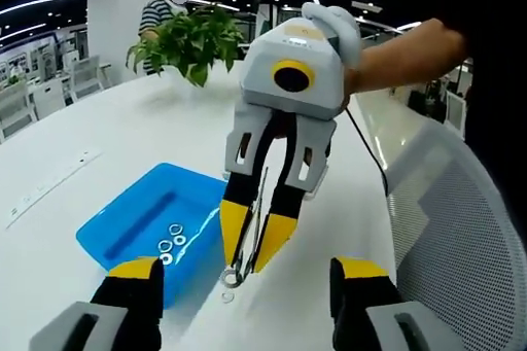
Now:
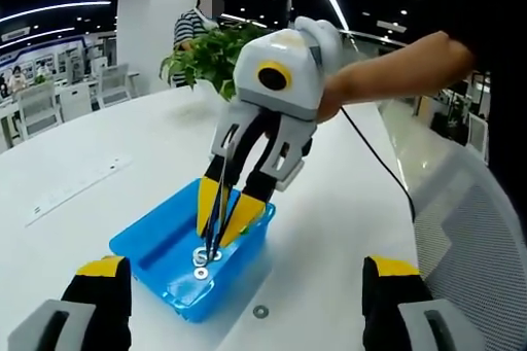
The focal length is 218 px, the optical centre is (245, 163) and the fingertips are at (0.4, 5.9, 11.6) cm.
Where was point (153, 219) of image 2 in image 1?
[118, 207]
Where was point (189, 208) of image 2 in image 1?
[155, 193]
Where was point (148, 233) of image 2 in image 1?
[114, 221]
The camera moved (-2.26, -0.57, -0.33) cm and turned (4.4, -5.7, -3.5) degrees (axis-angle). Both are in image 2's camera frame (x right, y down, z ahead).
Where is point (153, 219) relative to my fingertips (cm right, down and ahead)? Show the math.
Match in image 1: (118, 207)
Lens distortion: too large to triangulate
Depth by eye ≈ 24.0 cm
Right of the camera ≈ -11.1 cm
Down from the camera ≈ 6.8 cm
From the fingertips = (right, down, depth) - fingertips = (-11.1, 6.8, 24.0) - (0.4, 5.9, 11.6) = (-11.5, 0.9, 12.4) cm
Between the fingers? no
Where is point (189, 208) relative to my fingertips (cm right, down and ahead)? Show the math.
Match in image 1: (155, 193)
Lens distortion: too large to triangulate
Depth by eye ≈ 29.5 cm
Right of the camera ≈ -7.8 cm
Down from the camera ≈ 6.4 cm
From the fingertips = (right, down, depth) - fingertips = (-7.8, 6.4, 29.5) - (0.4, 5.9, 11.6) = (-8.2, 0.5, 17.9) cm
Between the fingers? no
